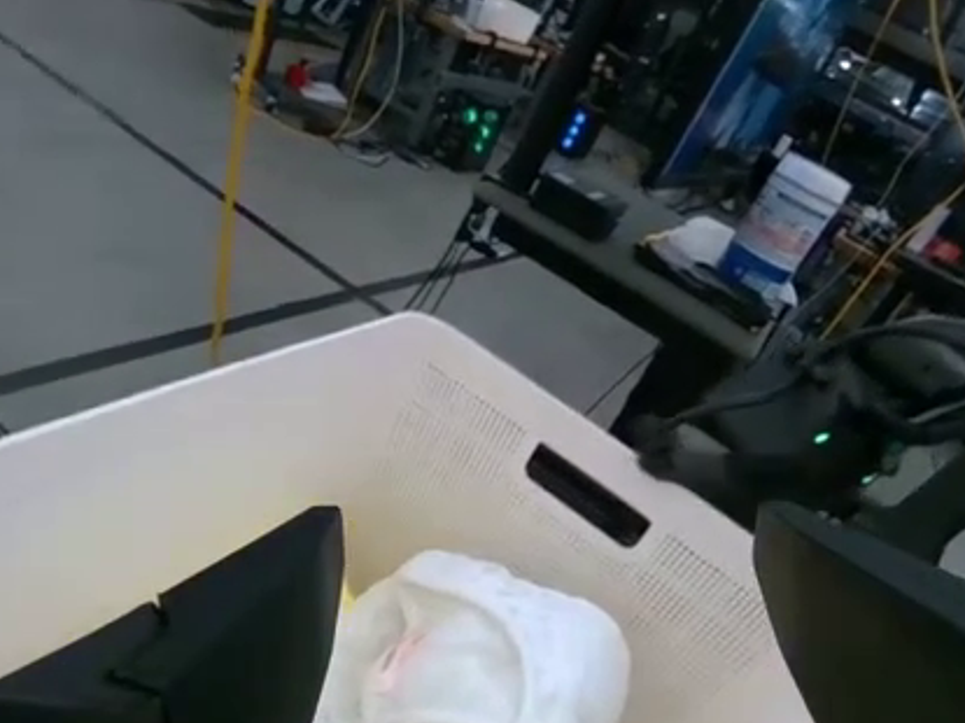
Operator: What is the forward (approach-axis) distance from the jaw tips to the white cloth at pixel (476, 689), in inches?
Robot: about 7.0 in
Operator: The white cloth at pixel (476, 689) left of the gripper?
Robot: yes
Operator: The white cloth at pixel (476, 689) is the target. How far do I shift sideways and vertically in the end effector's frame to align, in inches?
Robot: left by 0.4 in, then down by 7.3 in
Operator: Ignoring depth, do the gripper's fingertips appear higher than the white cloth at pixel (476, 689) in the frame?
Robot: yes
